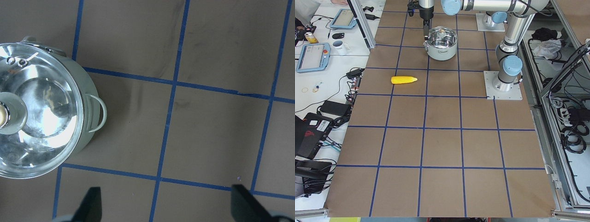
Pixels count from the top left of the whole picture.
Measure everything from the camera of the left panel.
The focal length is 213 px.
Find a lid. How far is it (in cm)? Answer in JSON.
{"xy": [42, 116], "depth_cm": 44.3}
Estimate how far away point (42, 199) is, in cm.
53.4
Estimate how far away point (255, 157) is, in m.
0.53
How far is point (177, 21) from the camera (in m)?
0.49
